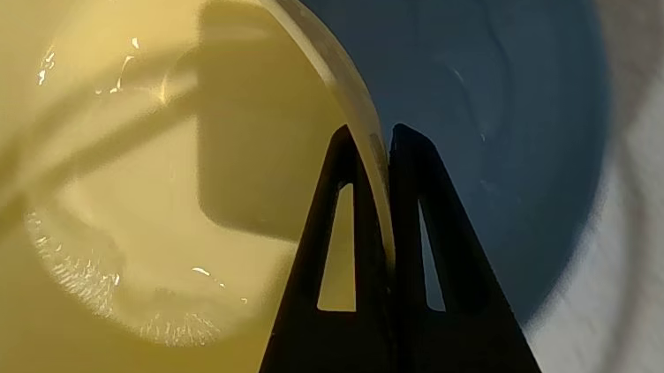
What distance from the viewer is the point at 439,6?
0.567 feet

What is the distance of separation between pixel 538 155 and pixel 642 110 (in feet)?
0.131

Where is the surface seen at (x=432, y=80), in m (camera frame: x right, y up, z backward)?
(0.031, 0.033, -0.179)

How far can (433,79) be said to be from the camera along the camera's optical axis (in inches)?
7.03

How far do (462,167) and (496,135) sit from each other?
1.5cm

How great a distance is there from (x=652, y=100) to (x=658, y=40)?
0.063ft

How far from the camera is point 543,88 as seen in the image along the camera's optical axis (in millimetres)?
173

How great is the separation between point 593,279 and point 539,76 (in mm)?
74

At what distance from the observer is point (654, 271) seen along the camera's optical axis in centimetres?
19.6

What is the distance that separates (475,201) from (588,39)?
0.060 metres

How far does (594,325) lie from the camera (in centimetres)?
20.0

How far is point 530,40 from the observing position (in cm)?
17.1

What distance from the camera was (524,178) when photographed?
0.180 m

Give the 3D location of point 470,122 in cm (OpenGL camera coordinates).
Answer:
(4.3, 2.0, -18.0)

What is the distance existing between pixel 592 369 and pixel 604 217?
5.5 centimetres

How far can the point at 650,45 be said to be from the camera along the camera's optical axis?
18.0 cm

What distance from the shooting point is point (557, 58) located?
6.70 inches

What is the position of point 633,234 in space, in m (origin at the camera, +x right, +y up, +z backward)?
(0.100, -0.016, -0.193)
